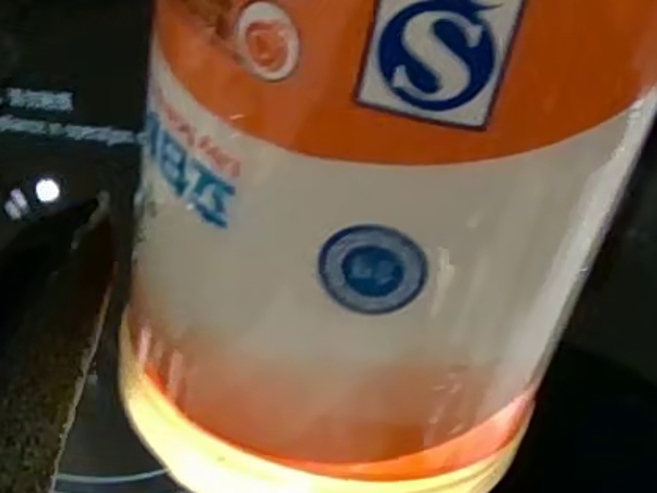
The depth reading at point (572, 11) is 9.1 cm.
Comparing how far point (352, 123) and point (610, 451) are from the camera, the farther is point (610, 451).
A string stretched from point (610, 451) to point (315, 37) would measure 10.2 cm.
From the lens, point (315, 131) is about 9.8 cm away.
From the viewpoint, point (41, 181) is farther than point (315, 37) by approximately 9.8 cm.
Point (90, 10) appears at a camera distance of 17.0 cm.
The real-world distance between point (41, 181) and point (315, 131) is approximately 10.6 cm.
